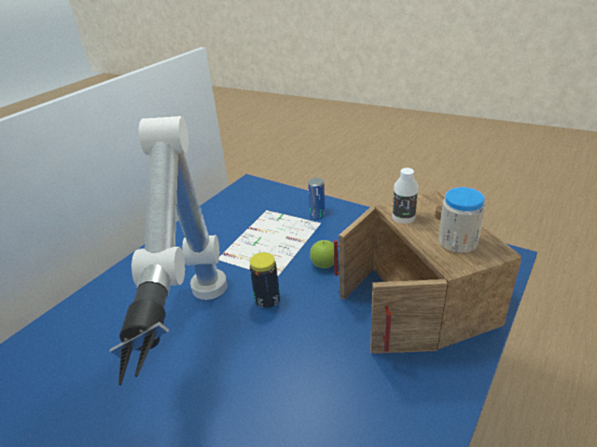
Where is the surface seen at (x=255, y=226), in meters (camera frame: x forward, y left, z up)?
(1.544, 0.144, -0.011)

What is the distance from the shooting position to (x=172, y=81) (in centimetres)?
157.2

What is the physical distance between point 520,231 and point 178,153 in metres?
2.124

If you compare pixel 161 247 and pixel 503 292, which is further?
pixel 503 292

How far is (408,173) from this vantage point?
1079mm

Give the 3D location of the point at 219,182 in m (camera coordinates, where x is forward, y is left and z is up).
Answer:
(1.921, 0.326, 0.172)

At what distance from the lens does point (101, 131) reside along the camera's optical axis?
139.5 centimetres

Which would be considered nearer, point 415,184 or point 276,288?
point 415,184

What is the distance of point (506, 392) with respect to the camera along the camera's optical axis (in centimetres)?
170.9

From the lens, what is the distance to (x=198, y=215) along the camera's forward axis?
1.112 metres

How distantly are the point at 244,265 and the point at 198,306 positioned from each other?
197 millimetres

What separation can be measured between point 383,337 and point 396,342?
4.0 cm

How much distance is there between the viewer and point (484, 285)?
101.1 centimetres

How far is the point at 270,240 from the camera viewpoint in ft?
4.833

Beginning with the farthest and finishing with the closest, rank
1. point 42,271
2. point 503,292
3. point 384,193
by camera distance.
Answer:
point 384,193 > point 42,271 > point 503,292

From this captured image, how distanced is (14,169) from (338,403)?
3.292 feet

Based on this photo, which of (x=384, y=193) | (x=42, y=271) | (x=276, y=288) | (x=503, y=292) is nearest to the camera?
(x=503, y=292)

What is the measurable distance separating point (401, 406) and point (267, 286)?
0.424 metres

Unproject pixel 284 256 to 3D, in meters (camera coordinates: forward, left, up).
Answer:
(1.401, 0.041, -0.100)

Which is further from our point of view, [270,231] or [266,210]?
[266,210]

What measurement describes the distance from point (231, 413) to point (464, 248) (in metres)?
0.612

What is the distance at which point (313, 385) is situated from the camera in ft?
3.341

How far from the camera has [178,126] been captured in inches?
36.45
